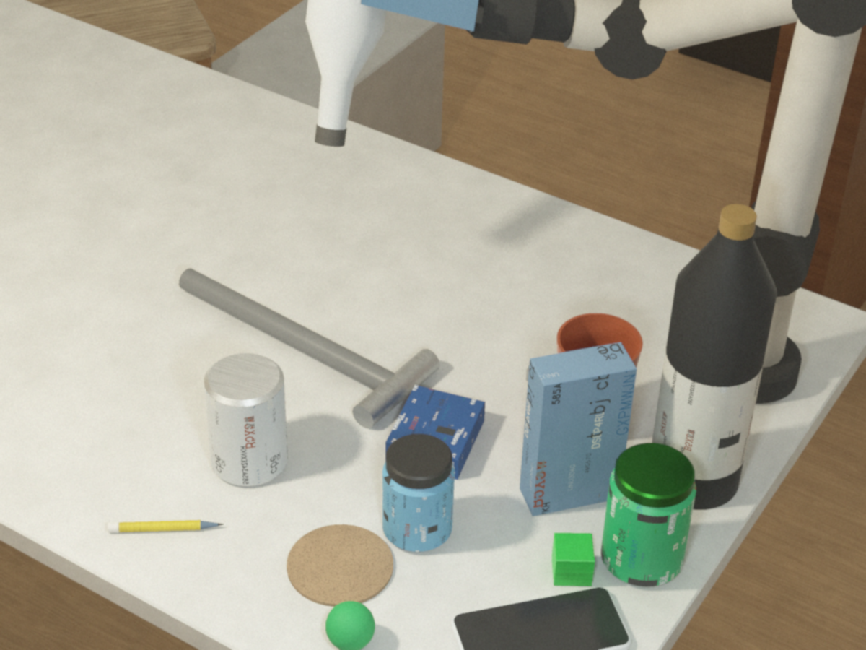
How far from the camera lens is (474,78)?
3920 mm

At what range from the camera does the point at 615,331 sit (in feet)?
5.261

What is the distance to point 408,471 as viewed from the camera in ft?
4.737

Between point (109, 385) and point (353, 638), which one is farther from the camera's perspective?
point (109, 385)

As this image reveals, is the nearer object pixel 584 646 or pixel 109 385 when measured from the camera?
pixel 584 646

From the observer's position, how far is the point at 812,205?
1539 millimetres

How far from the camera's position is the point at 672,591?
1471 millimetres

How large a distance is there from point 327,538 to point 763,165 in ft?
5.095

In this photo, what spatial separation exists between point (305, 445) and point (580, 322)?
0.294 m

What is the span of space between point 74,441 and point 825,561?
1.552m

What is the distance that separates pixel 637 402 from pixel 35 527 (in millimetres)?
603

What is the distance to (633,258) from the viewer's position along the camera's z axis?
1852mm

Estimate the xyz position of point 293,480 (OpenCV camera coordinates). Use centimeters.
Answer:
(-13.3, 14.8, 156.8)

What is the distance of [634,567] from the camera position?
57.25 inches

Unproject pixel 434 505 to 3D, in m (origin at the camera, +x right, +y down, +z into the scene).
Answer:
(0.001, 0.160, 1.460)

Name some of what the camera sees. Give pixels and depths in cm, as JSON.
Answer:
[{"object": "block", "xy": [573, 559], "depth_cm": 145.2}, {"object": "coaster", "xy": [339, 565], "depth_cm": 148.1}]

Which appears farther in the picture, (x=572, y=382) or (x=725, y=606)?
(x=725, y=606)

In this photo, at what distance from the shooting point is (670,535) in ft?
4.691
